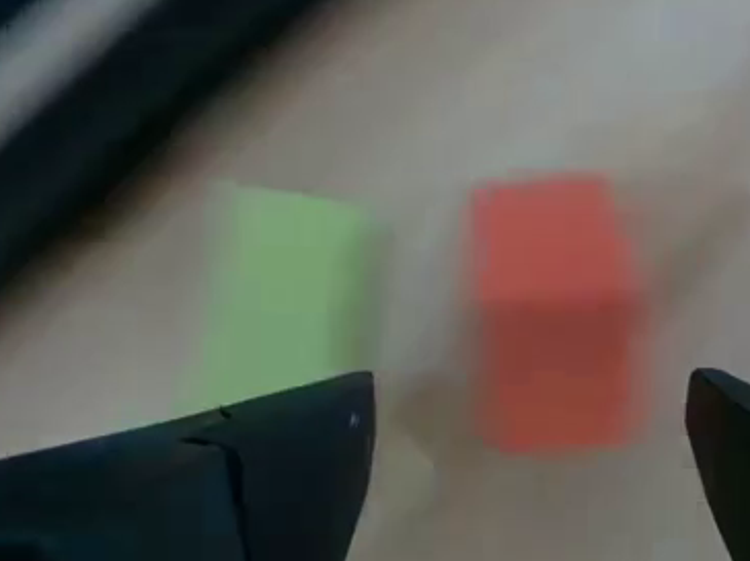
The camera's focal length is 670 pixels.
Question: Is the list [the light green block seen at column 288, row 301, the red block seen at column 553, row 311] already sorted by image x from largest to smallest, with x growing rightward?
Answer: No

Question: Tap the red block seen at column 553, row 311 on its left side, camera view. Does the red block seen at column 553, row 311 end up closer or farther, relative to the light green block seen at column 288, row 301?
Answer: Farther

